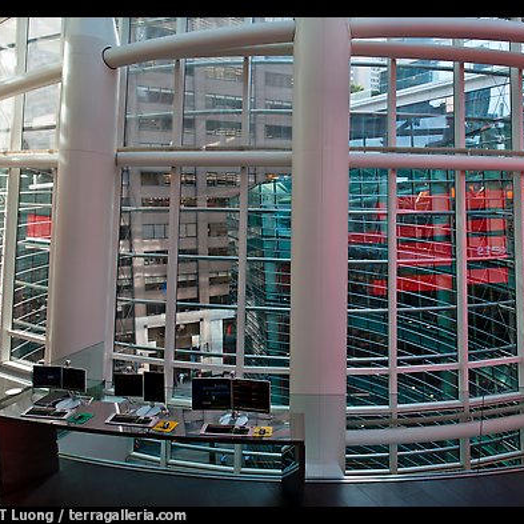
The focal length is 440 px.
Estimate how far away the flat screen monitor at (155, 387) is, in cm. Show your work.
Edge pixels: (154, 371), (154, 402)
Physical size ≈ 39.2 cm
Apparent size = 402 − 371 = 31 px
Distance from the camera = focal length × physical size / apparent size = 440 × 39.2 / 31 = 556.4 cm
